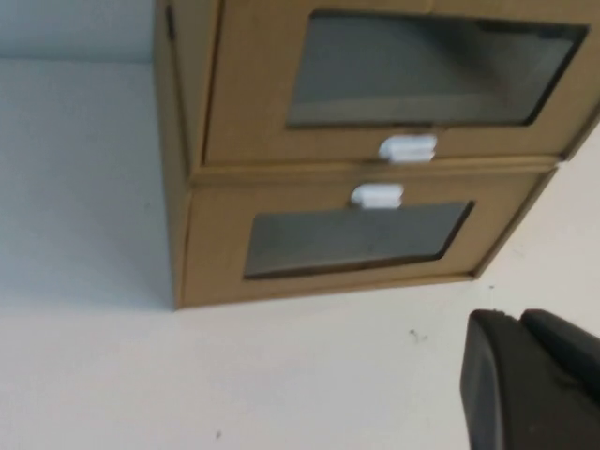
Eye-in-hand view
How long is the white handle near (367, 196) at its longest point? About 3.8 cm
